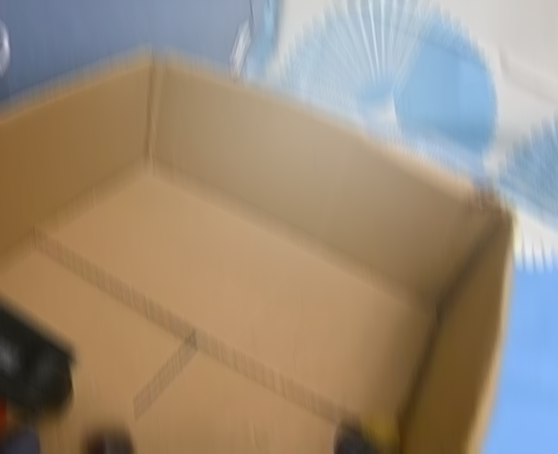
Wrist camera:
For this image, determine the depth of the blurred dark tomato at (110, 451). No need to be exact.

22cm

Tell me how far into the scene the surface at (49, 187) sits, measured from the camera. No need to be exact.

33cm

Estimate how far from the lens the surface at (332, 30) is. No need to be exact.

63cm

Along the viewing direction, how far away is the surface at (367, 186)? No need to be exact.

36cm

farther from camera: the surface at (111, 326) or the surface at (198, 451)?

the surface at (111, 326)

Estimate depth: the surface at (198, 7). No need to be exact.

55cm

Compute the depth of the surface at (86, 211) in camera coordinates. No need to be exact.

37cm

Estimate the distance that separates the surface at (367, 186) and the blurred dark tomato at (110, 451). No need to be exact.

23cm

